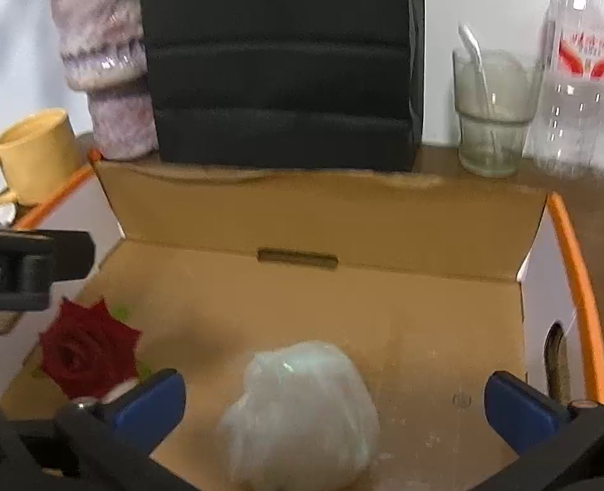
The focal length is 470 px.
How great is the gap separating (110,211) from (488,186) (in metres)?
0.285

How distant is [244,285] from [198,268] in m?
0.044

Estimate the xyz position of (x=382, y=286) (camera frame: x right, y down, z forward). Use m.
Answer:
(0.053, 0.027, 0.306)

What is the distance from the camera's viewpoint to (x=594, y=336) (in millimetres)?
161

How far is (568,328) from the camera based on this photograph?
18.7 centimetres

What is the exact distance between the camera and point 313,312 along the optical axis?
295mm

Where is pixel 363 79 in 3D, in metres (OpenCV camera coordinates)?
(0.049, -0.136, 0.365)

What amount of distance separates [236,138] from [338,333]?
239 mm

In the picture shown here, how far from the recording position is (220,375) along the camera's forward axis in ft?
0.857

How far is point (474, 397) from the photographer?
22.9 cm

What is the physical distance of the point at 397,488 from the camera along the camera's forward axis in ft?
0.637

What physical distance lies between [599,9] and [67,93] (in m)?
0.713

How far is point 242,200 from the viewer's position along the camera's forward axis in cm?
32.0

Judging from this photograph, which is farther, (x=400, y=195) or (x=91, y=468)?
(x=400, y=195)

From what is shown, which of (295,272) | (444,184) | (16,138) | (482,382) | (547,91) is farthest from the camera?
(16,138)

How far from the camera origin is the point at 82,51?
1.412 feet

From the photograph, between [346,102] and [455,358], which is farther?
[346,102]
